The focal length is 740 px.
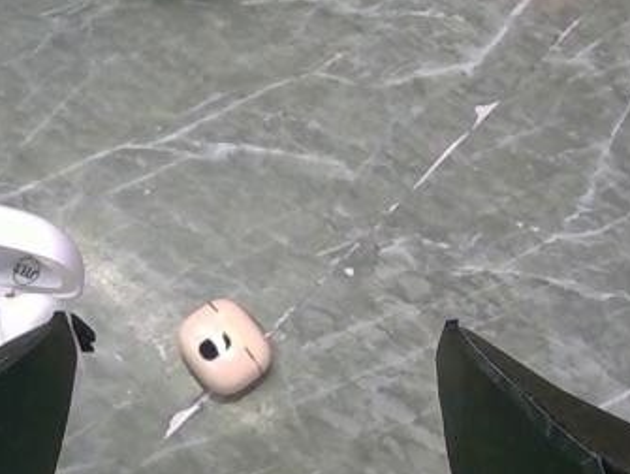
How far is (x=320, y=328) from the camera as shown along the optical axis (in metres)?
0.457

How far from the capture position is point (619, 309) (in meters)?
0.481

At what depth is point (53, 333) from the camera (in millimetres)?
136

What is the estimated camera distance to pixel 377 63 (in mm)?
547

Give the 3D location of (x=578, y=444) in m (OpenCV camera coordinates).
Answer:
(0.031, 0.024, 0.087)

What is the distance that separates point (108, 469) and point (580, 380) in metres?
0.286

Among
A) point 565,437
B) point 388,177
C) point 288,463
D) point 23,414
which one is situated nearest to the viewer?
point 565,437

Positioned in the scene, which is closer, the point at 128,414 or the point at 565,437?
the point at 565,437

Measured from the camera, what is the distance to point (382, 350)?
454 mm

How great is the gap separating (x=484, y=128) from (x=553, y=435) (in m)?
0.461

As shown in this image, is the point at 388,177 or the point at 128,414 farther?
the point at 388,177

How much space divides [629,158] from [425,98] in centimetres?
14.8

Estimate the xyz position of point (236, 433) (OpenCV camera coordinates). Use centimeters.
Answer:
(-4.6, 11.4, 42.5)

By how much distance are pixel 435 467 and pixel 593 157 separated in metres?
0.249

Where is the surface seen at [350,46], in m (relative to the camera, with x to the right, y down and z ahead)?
(0.026, -0.141, 0.552)

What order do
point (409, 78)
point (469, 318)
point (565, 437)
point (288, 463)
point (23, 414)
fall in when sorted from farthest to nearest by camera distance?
1. point (409, 78)
2. point (469, 318)
3. point (288, 463)
4. point (23, 414)
5. point (565, 437)

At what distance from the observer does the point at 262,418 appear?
430 millimetres

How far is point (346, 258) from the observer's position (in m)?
0.478

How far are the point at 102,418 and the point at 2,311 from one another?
0.858 ft

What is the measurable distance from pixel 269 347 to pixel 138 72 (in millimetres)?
227

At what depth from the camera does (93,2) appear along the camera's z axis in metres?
0.549

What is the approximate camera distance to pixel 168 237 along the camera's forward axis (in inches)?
18.64
